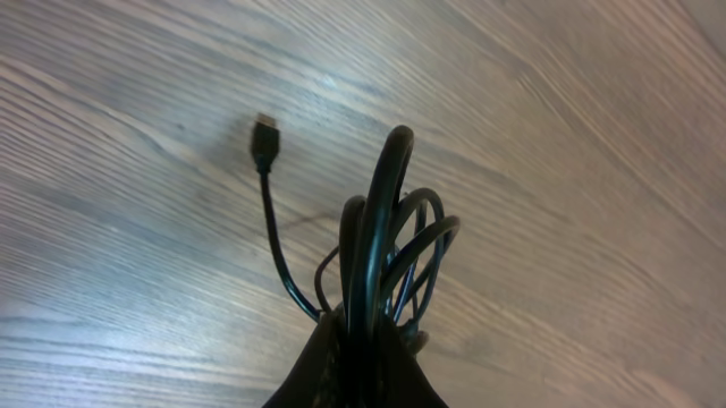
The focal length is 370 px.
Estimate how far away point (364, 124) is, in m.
0.324
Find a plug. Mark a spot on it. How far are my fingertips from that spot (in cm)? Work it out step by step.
Where the fingertips would meet: at (360, 335), depth ~ 9.5 cm
Plug: at (266, 134), depth ~ 30.2 cm
Forward = object depth - fingertip depth = 30.2 - 9.5 = 20.7 cm
Right of the fingertips ~ -7.9 cm
Down from the fingertips ~ -9.1 cm
Distance = sqrt(forward**2 + right**2 + down**2) = sqrt(20.7**2 + (-7.9)**2 + (-9.1)**2) = 24.0 cm
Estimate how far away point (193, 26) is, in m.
0.270
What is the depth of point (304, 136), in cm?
31.2
